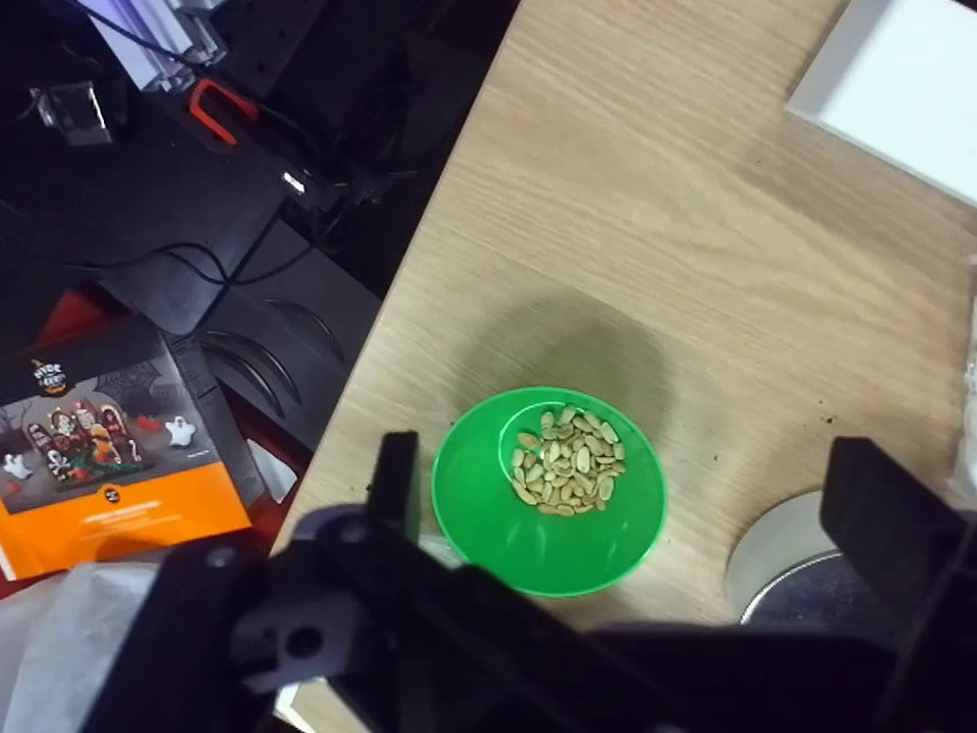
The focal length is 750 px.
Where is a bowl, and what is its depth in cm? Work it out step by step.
Position in the image: (490, 509)
Endpoints: (449, 429), (650, 550)
Apparent span = √((650 − 449)² + (550 − 429)²) = 235 px
Physical span ≈ 15.8 cm
Depth = focal length × physical span ÷ apparent span = 750 × 15.8 ÷ 235 = 50.4 cm
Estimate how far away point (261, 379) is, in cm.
90.9
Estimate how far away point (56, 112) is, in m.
0.511
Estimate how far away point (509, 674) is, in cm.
8.0
